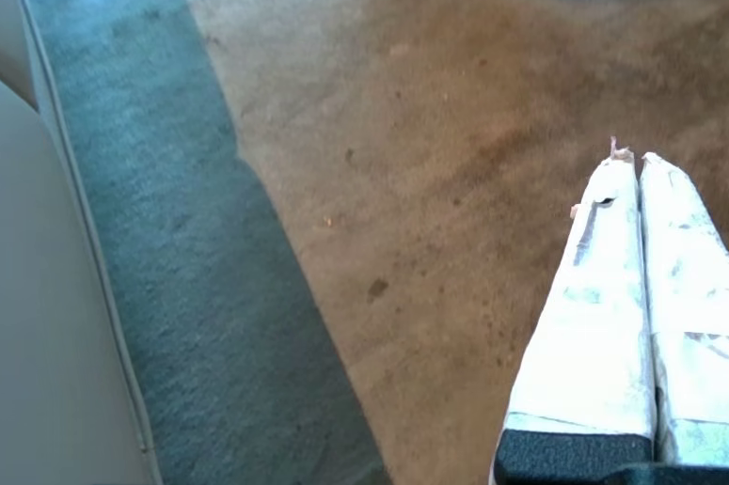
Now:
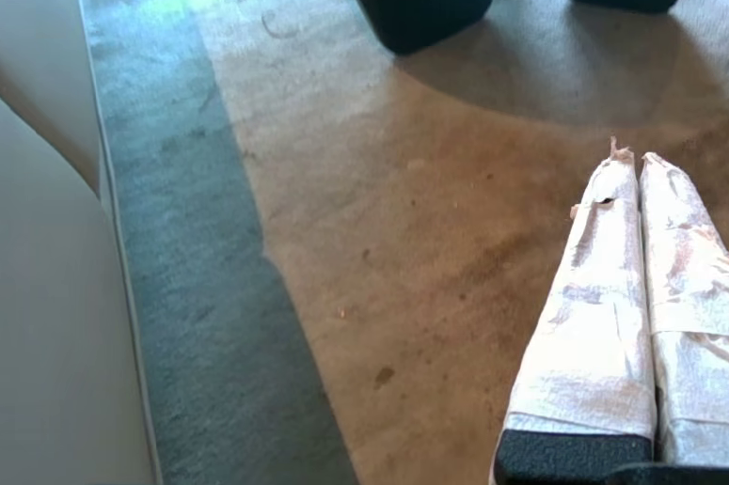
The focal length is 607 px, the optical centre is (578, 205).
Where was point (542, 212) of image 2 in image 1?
[542, 106]
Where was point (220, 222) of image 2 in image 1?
[188, 119]
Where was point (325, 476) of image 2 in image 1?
[323, 391]
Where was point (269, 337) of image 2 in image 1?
[253, 248]
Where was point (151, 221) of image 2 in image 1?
[112, 119]
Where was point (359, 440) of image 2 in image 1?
[355, 355]
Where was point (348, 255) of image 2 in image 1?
[330, 156]
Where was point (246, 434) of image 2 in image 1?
[239, 350]
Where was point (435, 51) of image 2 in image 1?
out of view
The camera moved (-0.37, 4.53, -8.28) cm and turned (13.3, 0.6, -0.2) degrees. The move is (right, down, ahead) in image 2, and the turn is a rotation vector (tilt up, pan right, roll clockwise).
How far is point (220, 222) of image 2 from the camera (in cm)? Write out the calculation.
Match in image 1: (188, 119)
Lens distortion: small
Corrected for the turn = (188, 119) rotated by (-13.3, -0.6, 0.2) degrees = (181, 259)
Disparity in x = 181 - 220 = -39 px
Pixels from centre = 181 - 578 = -397 px
Depth = (focal length × move right - pixels from centre × move ahead) / disparity = (607 × (-0.37) - (-397) × (-8.28)) / (-39) = (-224.59 - 3287.16) / (-39) = -3511.75 / (-39) = 90.0 cm
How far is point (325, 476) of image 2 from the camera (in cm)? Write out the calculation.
Match in image 1: (323, 391)
Lens distortion: small
Corrected for the turn = (323, 391) rotated by (-13.3, -0.6, 0.2) degrees = (286, 561)
Disparity in y = 561 - 476 = 85 px
Pixels from centre = 561 - 205 = 356 px
Depth = (focal length × move down - pixels from centre × move ahead) / disparity = (607 × 4.53 - 356 × (-8.28)) / 85 = (2749.71 - (-2947.68)) / 85 = 5697.39 / 85 = 67.0 cm
